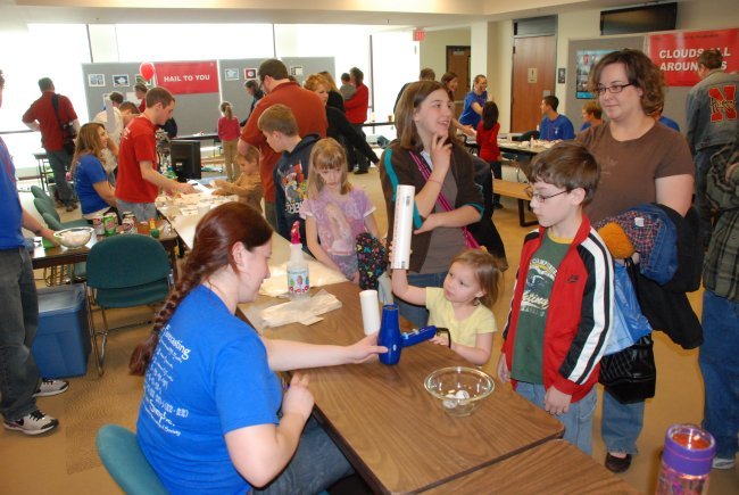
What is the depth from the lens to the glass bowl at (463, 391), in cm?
142.7
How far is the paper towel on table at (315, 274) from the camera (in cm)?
235.9
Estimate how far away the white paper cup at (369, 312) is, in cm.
165.8
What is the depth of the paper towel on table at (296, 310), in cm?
200.0
